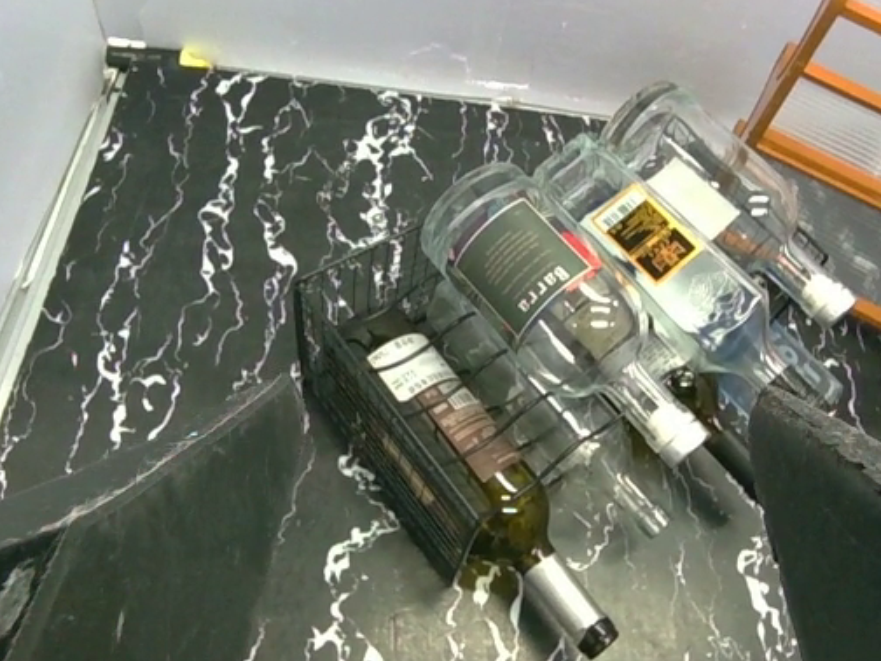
Prompt: How far away does the bottle at pixel (413, 373) sit from the point where this was shot? Round it.
Response: 54 centimeters.

Prompt: The white cap at pixel (677, 434): still ahead of the fingertips after they advance 30 centimeters in the direction they face? (yes/no)
Response: No.

